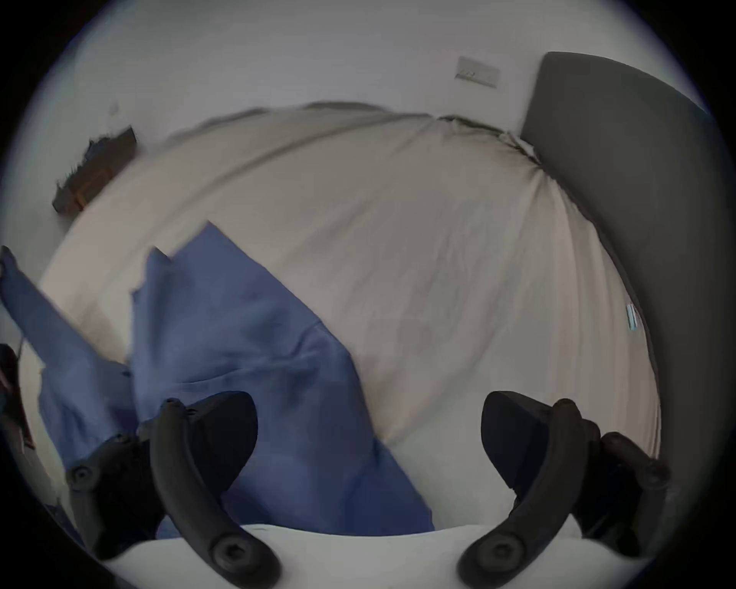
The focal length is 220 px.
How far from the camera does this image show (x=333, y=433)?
116 mm

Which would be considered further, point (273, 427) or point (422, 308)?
point (422, 308)

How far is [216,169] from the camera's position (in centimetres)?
31.9

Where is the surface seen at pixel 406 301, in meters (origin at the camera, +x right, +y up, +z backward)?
(0.032, -0.005, -0.177)

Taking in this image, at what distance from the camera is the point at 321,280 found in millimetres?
185

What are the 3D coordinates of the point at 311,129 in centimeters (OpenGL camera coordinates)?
(-13.8, 40.6, -42.5)

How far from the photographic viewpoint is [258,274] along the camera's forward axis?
0.181 metres

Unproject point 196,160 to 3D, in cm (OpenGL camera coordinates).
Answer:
(-43.7, 34.3, -36.9)

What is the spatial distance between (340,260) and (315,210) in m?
0.086

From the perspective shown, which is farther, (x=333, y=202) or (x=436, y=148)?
(x=436, y=148)

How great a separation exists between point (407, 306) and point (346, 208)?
14.1 centimetres

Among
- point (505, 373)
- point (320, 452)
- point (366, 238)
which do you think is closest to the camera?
point (320, 452)

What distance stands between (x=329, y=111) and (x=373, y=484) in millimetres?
890

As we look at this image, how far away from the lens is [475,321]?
170 mm

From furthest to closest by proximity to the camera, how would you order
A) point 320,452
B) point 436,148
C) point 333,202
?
point 436,148 → point 333,202 → point 320,452

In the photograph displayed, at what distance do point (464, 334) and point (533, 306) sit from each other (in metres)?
0.094

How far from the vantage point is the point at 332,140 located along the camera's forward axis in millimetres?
374

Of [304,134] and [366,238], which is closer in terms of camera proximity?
[366,238]

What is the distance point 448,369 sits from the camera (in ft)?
0.486

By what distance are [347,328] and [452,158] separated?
15.68 inches

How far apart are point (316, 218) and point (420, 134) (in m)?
0.425

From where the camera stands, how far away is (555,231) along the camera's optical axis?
0.256 metres

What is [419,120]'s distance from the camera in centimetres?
53.9
